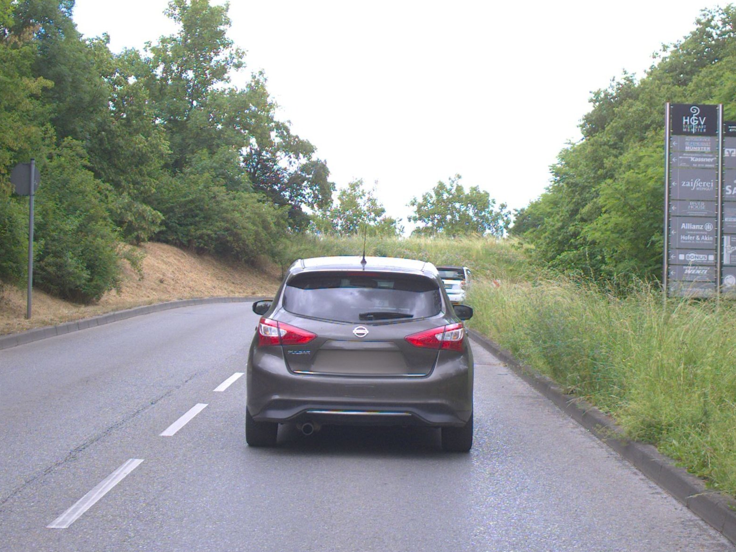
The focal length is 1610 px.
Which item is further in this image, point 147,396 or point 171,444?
point 147,396

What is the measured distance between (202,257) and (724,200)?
129 ft

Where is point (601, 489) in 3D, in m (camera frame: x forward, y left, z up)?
(11.04, -1.60, -1.45)

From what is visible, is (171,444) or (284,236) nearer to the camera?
(171,444)

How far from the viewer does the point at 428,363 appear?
11788mm

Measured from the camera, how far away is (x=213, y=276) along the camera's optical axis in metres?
56.9

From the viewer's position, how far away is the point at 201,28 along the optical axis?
6701 cm

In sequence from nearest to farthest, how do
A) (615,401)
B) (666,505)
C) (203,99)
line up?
(666,505), (615,401), (203,99)

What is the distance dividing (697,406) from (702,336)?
1.76 m

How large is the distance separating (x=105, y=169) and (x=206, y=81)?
20996mm

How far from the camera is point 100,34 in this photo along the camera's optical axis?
48211 mm

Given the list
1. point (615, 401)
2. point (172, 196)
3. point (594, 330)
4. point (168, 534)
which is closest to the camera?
point (168, 534)

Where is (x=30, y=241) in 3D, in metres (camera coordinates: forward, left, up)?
(31.18, 6.55, 0.65)

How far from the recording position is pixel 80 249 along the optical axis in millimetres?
37313

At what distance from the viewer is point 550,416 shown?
1626 centimetres

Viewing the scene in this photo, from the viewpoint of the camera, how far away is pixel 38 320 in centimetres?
2769

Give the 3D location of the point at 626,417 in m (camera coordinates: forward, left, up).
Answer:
(14.05, -2.25, -1.22)

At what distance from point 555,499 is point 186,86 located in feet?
184

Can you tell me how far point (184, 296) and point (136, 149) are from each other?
19.6ft

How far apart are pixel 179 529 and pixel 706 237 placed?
525 inches

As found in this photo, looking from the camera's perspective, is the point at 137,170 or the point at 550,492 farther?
the point at 137,170

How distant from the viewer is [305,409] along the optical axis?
38.3 ft

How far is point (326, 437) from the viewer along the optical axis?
12.0m
